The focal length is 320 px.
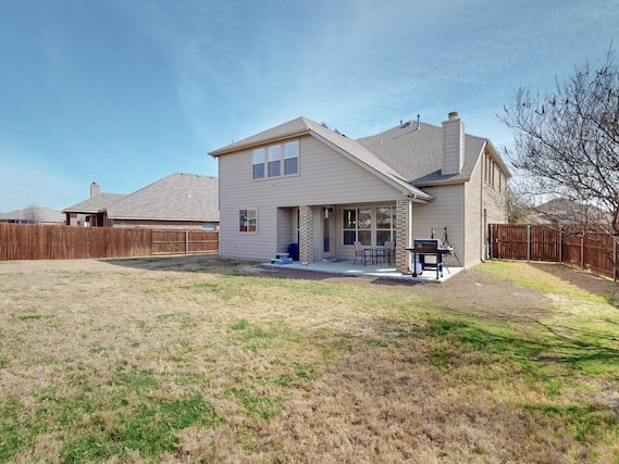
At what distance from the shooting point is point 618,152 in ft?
11.5

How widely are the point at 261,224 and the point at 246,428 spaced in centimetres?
1321

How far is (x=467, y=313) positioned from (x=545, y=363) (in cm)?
232

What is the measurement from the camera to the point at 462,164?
12.8 m

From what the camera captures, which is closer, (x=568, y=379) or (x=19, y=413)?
(x=19, y=413)

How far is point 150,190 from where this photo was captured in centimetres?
2700

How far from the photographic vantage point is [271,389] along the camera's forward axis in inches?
128

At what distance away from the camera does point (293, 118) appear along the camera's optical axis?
54.7ft

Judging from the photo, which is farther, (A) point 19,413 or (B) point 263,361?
(B) point 263,361

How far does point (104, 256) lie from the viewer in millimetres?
19184

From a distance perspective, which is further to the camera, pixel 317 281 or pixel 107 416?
pixel 317 281

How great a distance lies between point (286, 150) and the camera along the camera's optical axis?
47.7 ft

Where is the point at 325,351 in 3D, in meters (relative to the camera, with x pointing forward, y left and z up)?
(4.24, -0.22, -1.59)

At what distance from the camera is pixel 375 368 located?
371 centimetres

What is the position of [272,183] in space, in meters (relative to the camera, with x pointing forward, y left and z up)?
(15.00, 1.72, 2.30)

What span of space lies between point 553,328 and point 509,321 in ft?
2.04

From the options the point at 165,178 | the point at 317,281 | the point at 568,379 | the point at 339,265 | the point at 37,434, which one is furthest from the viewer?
the point at 165,178

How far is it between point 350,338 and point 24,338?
4.85 meters

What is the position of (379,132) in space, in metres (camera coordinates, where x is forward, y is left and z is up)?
(19.79, -4.35, 6.24)

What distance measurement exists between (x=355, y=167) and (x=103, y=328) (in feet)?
31.6

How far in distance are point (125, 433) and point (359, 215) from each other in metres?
12.9

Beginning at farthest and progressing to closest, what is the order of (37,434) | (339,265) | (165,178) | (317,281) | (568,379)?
(165,178), (339,265), (317,281), (568,379), (37,434)

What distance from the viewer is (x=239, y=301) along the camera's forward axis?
7.23 metres
